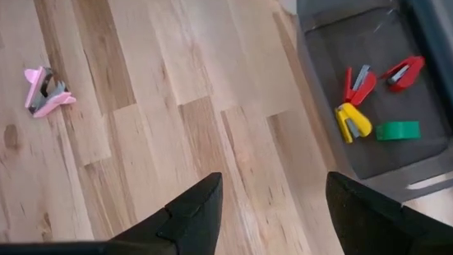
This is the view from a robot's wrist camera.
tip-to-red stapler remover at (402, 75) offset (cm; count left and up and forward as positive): -14.2, +1.9, +17.9
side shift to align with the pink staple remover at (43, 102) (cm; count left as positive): +24.6
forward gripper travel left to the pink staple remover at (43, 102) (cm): 19.3
